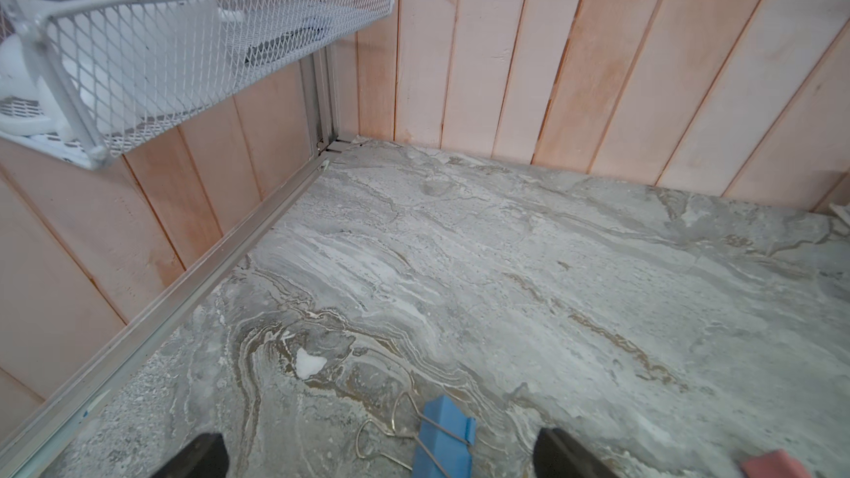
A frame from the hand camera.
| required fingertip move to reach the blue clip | Right by 30 mm, down by 67 mm, forward by 37 mm. |
